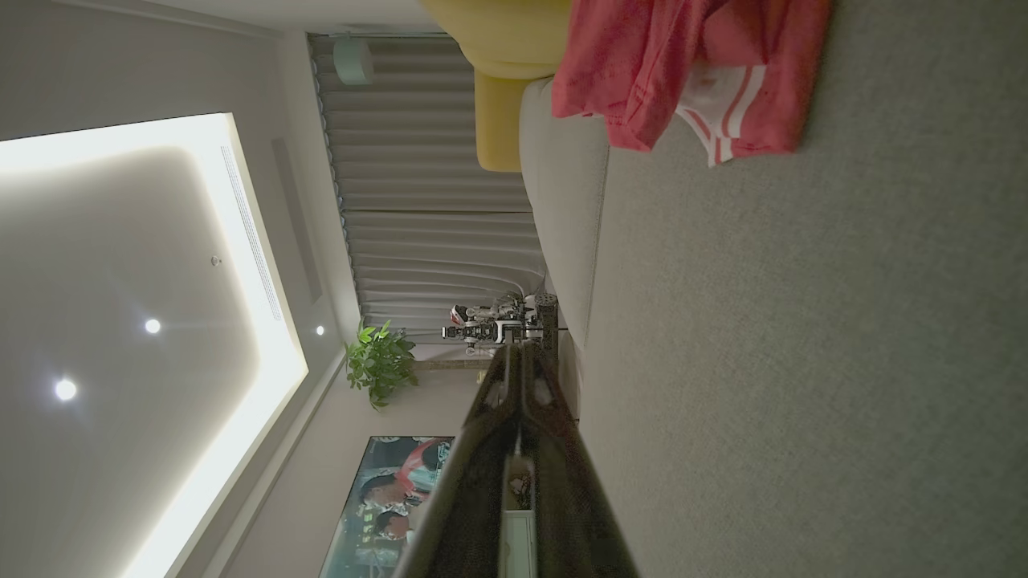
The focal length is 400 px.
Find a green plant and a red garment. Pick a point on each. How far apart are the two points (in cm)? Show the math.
Green plant: pixel (380, 356), depth ≈ 392.2 cm
Red garment: pixel (640, 41), depth ≈ 18.3 cm
Difference across the image ≈ 146.3 cm
Depth difference = 392.2 - 18.3 = 373.9 cm
Straight-line distance = √(difference across the image² + depth difference²) = √(146.3² + 373.9²) = 401.5 cm
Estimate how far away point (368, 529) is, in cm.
272.0
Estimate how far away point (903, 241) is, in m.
0.124
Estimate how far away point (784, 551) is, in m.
0.183
